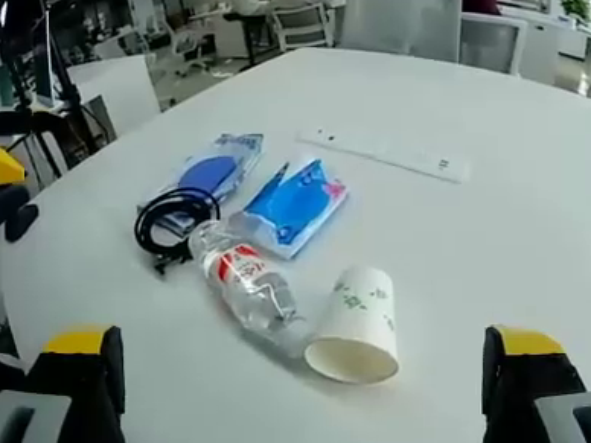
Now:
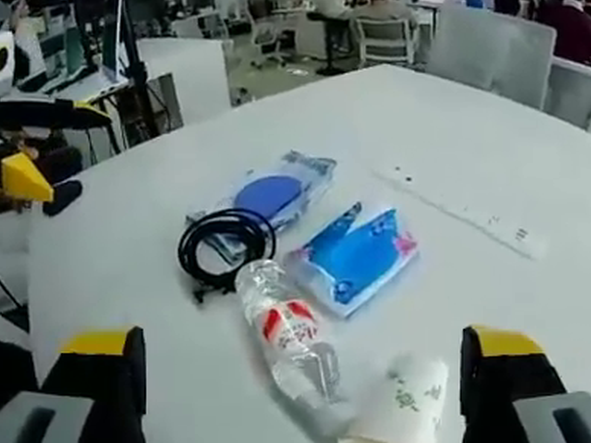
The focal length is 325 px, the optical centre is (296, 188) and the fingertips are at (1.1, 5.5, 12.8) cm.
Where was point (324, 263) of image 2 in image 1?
[262, 212]
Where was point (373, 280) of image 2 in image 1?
[310, 221]
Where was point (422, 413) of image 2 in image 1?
[371, 310]
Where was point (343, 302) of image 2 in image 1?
[286, 243]
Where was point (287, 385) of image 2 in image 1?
[250, 324]
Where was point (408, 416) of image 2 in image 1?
[358, 313]
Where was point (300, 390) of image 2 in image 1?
[263, 324]
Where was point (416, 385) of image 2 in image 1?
[361, 289]
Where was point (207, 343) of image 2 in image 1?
[173, 306]
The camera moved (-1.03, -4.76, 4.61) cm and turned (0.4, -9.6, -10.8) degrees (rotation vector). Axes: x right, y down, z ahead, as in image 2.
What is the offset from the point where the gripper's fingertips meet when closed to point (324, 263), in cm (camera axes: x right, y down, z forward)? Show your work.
Match in image 1: (262, 212)
Lens distortion: small
Without the rotation = (262, 212) rotated by (-0.4, 9.6, 10.8) degrees = (312, 213)
Parallax in y = 213 − 263 = -50 px
Pixels from centre = 213 − 188 = 25 px
Depth = (focal length × move down − pixels from centre × move ahead) ÷ parallax = (325 × (-4.76) − 25 × 4.61) ÷ (-50) = (-1547 − 115.25) ÷ (-50) = -1662.25 ÷ (-50) = 33.2 cm
Right of the camera = (x − centre x) × depth ÷ focal length = (324 − 296) × 33.2 ÷ 325 = 2.9 cm
Down from the camera = (y − centre y) × depth ÷ focal length = (263 − 188) × 33.2 ÷ 325 = 7.7 cm
From the fingertips = (right, down, depth) − fingertips = (2.9, 7.7, 33.2) − (1.1, 5.5, 12.8) = (1.8, 2.2, 20.4) cm
If I closed now, would that point be between the fingertips? no
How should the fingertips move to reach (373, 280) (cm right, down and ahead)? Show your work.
Match in image 1: (310, 221)
Lens distortion: too large to triangulate
Depth ≈ 32.4 cm
Right of the camera ≈ 8.1 cm
Down from the camera ≈ 9.7 cm
From the fingertips = (right, down, depth) − fingertips = (8.1, 9.7, 32.4) − (1.1, 5.5, 12.8) = (7.0, 4.2, 19.6) cm
If I closed now, would that point be between the fingertips? no
